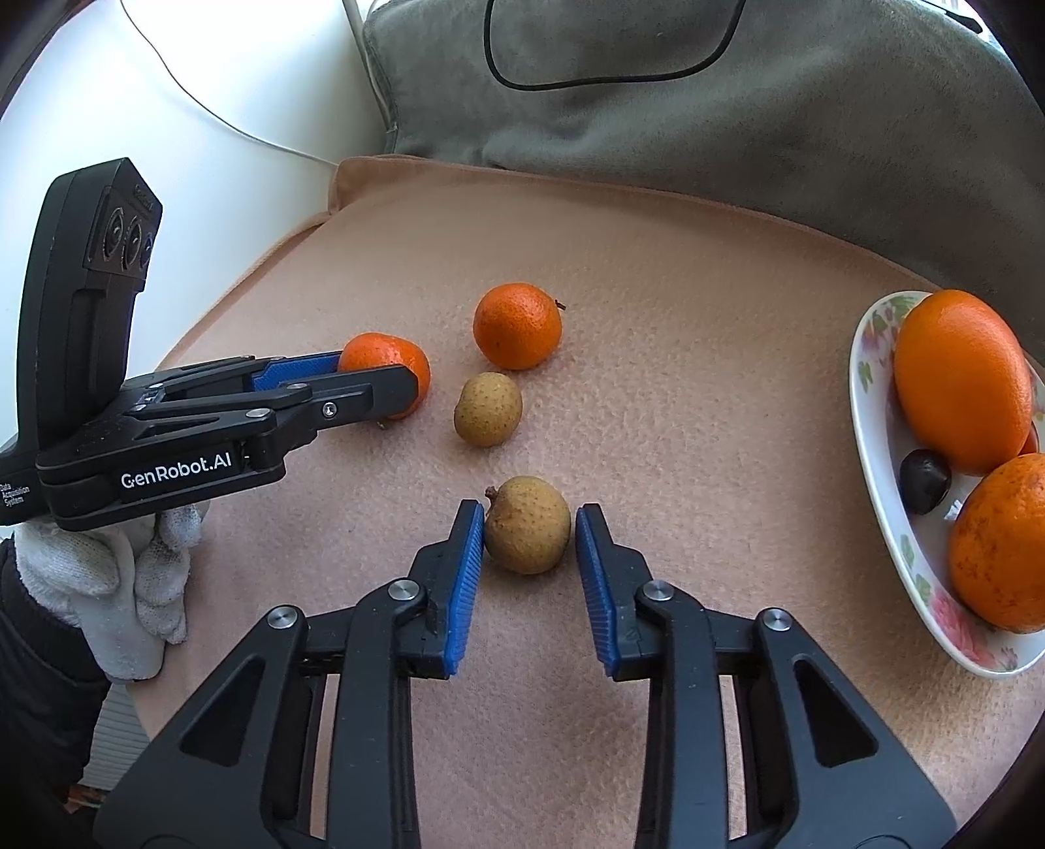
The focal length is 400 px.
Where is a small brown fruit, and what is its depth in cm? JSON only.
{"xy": [528, 533], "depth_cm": 10.9}
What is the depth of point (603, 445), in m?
0.144
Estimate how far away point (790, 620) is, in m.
0.061
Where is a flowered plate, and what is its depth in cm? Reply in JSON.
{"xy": [869, 405], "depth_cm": 10.2}
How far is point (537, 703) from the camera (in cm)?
9.4
